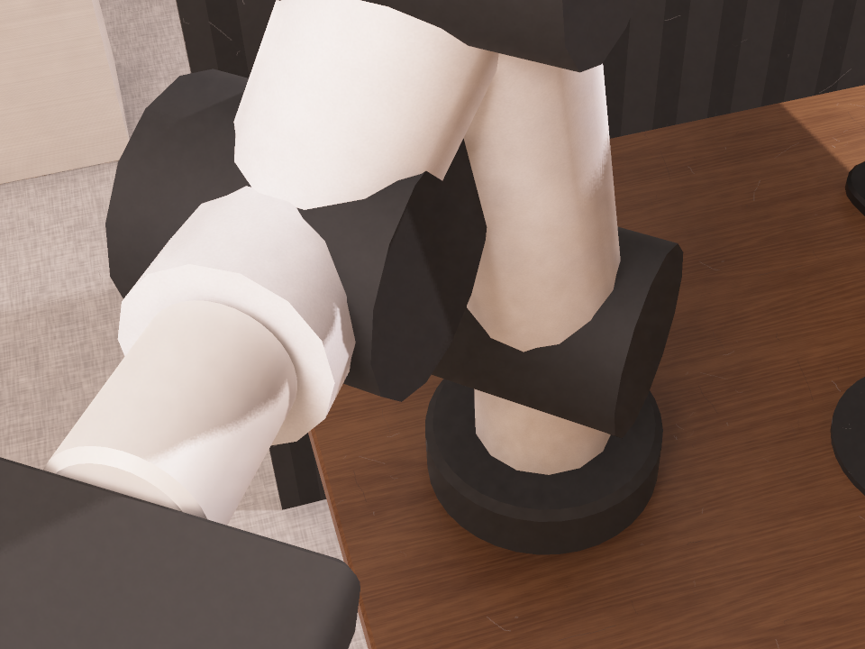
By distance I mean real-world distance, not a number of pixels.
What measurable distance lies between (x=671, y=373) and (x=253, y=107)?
37.4 cm

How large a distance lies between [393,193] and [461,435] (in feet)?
0.87

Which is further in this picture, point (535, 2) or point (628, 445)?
point (628, 445)

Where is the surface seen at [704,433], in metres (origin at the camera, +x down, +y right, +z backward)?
(0.056, 0.141, -0.668)

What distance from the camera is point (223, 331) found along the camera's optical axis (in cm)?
35.5

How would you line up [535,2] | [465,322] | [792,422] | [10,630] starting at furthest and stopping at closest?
[792,422] → [465,322] → [535,2] → [10,630]

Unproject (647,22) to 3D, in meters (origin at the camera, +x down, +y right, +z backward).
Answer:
(-0.266, 0.189, -1.136)

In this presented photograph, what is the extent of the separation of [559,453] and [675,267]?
10.3 centimetres

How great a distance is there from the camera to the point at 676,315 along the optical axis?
0.73 meters

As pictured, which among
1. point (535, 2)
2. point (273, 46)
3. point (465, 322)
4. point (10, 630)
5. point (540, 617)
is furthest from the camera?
point (540, 617)

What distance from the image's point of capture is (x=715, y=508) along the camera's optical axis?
0.64 metres

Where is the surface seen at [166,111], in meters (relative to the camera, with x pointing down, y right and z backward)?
(-0.068, -0.085, -0.411)

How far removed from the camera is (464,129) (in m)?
0.39

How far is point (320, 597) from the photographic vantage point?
300 millimetres

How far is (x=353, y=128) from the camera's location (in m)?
0.37

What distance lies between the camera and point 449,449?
0.62m

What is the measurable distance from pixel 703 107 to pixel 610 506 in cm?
71.0

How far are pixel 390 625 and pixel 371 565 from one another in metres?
0.03

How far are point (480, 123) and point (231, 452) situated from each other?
13.2cm

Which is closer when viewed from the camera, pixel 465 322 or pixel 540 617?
pixel 465 322

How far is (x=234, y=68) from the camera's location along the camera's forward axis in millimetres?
1053

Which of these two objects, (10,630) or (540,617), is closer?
(10,630)

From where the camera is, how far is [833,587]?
0.60m
